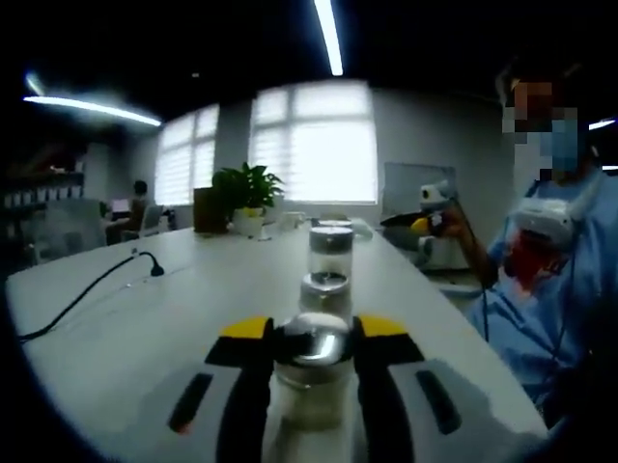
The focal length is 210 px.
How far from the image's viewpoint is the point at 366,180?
7.974 feet

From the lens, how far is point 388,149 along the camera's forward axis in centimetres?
226.4

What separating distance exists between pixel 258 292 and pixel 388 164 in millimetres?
2106

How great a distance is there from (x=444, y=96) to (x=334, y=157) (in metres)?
1.933

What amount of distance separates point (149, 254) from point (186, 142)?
12.112 feet

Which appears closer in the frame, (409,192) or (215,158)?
(409,192)

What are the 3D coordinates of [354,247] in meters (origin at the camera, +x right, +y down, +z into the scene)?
(0.144, 0.069, 0.709)

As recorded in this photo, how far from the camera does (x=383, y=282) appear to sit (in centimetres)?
38.1

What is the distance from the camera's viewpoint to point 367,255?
23.46 inches

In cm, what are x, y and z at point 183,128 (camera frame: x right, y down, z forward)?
(-252.2, -192.1, 293.7)

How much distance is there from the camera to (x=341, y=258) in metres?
0.232

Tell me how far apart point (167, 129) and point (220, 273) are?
14.661 feet

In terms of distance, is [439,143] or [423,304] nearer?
[423,304]

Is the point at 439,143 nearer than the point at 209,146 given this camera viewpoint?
Yes

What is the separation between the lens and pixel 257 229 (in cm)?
92.7

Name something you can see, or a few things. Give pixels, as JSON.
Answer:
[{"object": "white table", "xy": [144, 328]}, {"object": "black cable", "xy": [84, 293]}]

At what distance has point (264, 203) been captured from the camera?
104.7cm

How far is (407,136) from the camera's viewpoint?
218.3 centimetres
